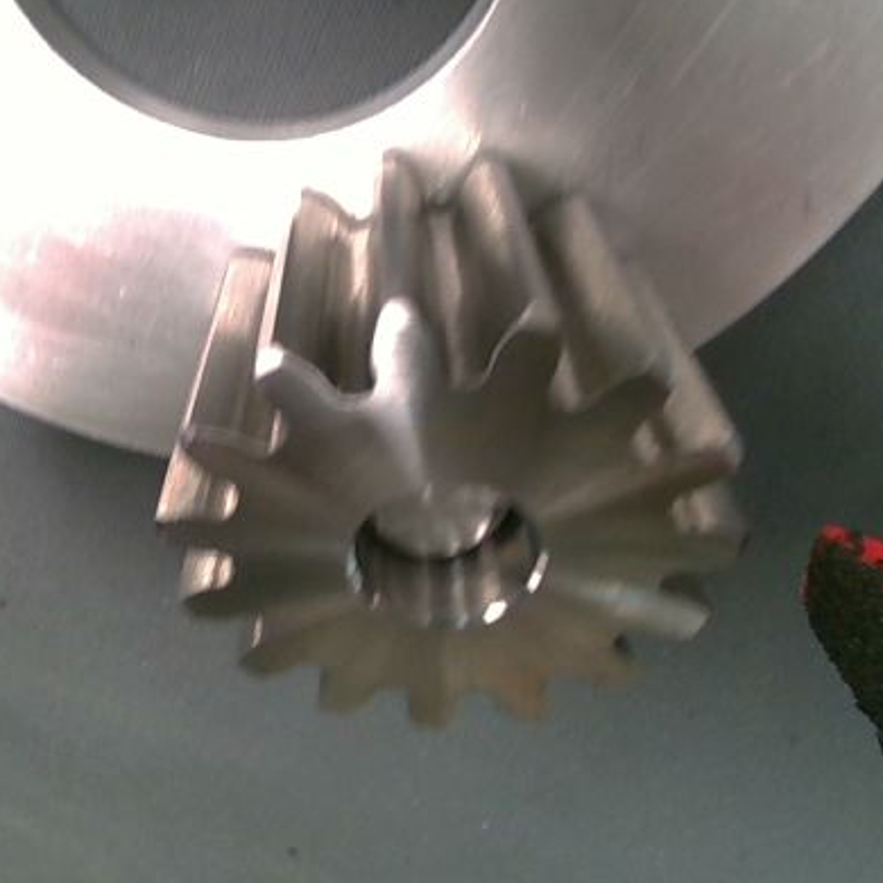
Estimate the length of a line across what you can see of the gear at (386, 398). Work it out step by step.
Physical size: about 4.9 cm
Endpoints: (288, 245), (563, 673)
Size in pixels = sqrt((563 - 288)^2 + (673 - 245)^2) = 509 px
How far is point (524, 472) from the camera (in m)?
0.07
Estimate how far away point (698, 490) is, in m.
0.07
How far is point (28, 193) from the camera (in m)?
0.09
